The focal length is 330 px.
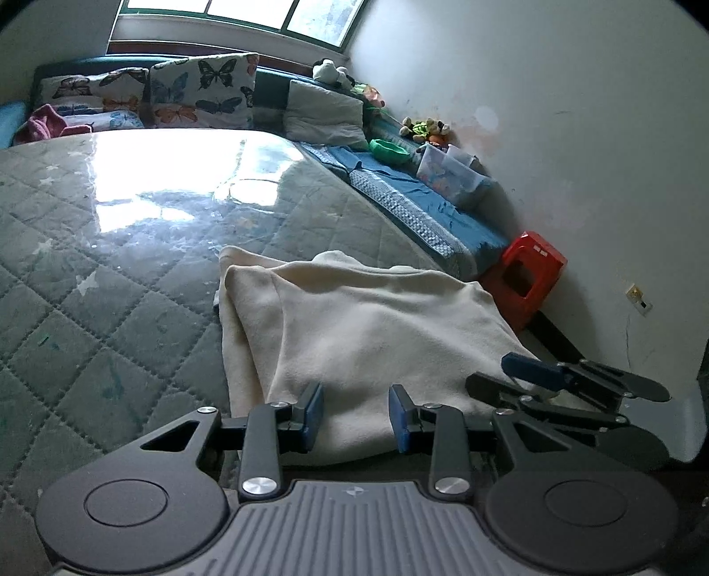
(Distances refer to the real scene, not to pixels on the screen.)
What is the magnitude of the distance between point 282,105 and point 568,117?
68.72 inches

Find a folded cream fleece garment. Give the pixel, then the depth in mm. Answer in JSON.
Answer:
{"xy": [354, 319], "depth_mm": 225}

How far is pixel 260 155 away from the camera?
466 mm

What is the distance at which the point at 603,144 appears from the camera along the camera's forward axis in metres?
1.268

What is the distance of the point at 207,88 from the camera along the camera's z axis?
131.6cm

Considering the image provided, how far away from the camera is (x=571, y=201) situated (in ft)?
4.973

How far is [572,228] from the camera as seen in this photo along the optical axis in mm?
1551

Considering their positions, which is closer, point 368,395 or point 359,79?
point 368,395

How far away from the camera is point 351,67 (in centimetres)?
241.1

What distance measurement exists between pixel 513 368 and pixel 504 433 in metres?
0.162

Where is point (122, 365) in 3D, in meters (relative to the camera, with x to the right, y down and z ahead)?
(-0.134, 0.031, 0.153)

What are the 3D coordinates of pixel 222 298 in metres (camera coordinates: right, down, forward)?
(-0.087, -0.008, 0.202)

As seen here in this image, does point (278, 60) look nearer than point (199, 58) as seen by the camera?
No

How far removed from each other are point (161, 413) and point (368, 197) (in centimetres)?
160.1

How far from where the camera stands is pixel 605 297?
4.865 ft

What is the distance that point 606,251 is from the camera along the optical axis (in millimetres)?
1424

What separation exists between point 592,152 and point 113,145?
206.0cm

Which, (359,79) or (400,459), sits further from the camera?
(359,79)
